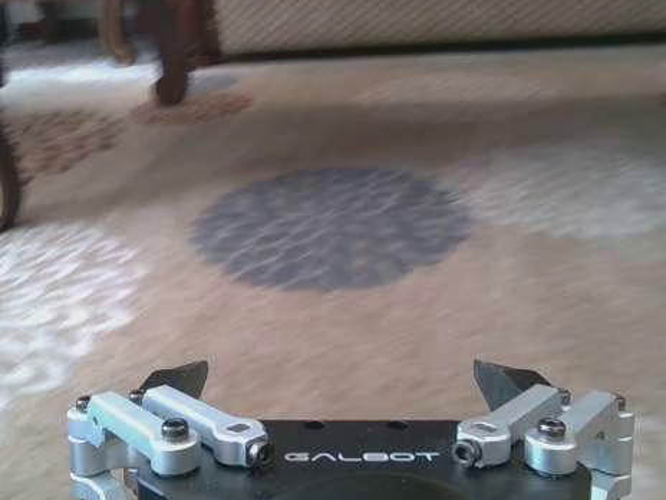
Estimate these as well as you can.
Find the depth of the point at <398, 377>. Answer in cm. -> 48.1 cm.
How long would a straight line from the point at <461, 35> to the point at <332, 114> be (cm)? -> 66.1 cm.
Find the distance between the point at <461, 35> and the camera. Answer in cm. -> 163.6 cm.
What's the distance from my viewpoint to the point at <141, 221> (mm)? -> 786 mm.
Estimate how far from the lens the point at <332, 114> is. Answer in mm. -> 1206 mm.
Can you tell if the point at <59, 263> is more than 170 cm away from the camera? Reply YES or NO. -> NO.
